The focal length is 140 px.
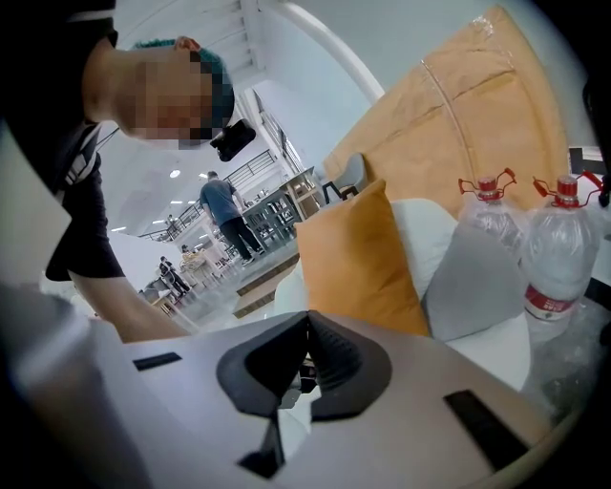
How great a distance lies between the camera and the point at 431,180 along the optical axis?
602 mm

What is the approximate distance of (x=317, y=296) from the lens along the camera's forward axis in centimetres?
42.0

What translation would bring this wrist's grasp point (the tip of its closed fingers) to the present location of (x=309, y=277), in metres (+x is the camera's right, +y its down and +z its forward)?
(0.015, 0.061, 0.353)

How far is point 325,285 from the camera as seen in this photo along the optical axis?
40.4cm

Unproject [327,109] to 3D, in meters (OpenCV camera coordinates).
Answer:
(0.188, -1.219, 1.039)

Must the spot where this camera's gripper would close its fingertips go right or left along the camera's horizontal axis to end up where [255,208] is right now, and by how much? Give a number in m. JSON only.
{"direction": "left", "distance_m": 0.876}

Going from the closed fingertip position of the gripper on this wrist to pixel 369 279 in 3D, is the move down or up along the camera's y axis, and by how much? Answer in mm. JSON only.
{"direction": "down", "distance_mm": 38}

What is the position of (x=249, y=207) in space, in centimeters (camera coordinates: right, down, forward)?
(-97.6, -58.5, 230.8)

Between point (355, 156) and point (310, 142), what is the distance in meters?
1.13

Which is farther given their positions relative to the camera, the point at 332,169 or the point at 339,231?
the point at 332,169

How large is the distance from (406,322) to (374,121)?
1.06 metres

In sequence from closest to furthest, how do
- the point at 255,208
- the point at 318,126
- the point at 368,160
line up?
the point at 368,160
the point at 318,126
the point at 255,208

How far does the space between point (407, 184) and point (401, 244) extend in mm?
686

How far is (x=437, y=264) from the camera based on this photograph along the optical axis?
32.1 centimetres

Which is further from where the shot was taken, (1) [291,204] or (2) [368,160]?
(1) [291,204]

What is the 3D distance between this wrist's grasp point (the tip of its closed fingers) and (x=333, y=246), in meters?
0.31

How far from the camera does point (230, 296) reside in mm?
2012

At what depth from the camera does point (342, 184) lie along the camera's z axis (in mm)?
1361

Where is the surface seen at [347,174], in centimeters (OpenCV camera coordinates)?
(37.2, -64.0, 125.9)

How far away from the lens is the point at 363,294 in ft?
1.09

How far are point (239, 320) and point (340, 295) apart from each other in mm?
1601

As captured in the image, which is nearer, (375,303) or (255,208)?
(375,303)

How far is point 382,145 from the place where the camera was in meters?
0.78

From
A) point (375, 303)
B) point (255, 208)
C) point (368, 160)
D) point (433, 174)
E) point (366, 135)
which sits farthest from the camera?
point (255, 208)

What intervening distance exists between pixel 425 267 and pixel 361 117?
3.376ft

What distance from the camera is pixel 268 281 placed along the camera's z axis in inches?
67.53

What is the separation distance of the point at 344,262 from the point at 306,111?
188.6 cm
